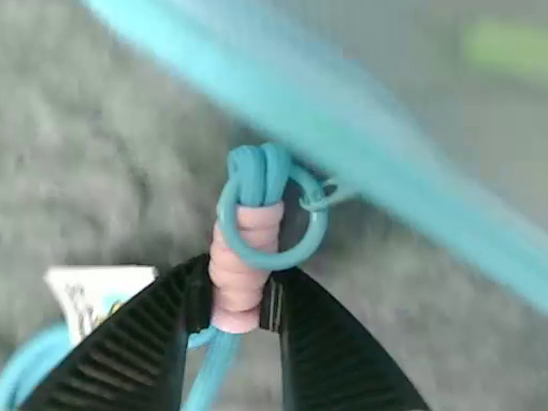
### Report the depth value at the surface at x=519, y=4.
9.6 centimeters

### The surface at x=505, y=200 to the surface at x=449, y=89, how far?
3.2 centimeters

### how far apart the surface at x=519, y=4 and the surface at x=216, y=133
6.7 centimeters

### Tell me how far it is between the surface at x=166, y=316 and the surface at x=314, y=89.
5.8 centimeters

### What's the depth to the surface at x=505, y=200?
11.7 centimeters

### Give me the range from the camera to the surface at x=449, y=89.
10.4 centimeters

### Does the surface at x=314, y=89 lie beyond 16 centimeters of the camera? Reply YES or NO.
NO

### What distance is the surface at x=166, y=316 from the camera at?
10.2 centimeters

